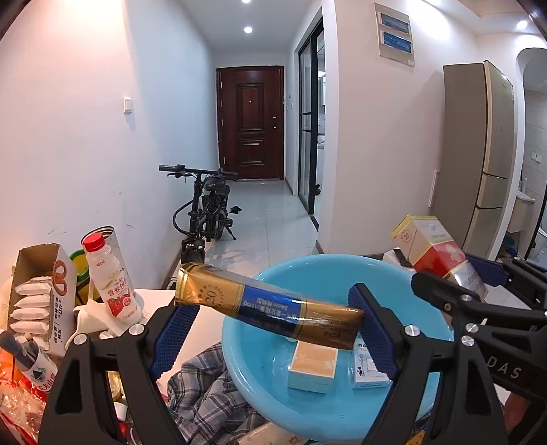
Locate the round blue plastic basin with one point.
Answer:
[259, 380]

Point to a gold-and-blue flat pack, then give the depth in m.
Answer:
(266,305), 0.092 m

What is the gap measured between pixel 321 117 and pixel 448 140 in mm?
1384

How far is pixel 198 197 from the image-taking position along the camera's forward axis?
1.243m

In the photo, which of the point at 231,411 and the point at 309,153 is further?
the point at 309,153

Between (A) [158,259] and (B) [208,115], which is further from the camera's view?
(B) [208,115]

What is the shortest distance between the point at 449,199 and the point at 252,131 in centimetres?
318.0

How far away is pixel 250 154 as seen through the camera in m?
3.752

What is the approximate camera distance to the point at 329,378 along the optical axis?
21.6 centimetres

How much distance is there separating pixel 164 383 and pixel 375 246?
1.769 metres

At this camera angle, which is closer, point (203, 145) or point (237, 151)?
point (203, 145)

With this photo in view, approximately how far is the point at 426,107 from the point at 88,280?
2036 millimetres

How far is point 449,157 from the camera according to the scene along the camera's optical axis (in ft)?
4.097

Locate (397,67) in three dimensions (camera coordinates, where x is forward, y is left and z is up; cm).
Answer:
(107.4, -87.6, 109.5)

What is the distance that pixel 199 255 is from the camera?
123.8cm

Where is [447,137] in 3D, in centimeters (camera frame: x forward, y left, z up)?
(122.4, -137.0, 67.5)

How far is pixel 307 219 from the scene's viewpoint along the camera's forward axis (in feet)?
8.316

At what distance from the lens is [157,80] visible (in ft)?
3.887

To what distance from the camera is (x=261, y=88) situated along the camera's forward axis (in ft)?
10.700
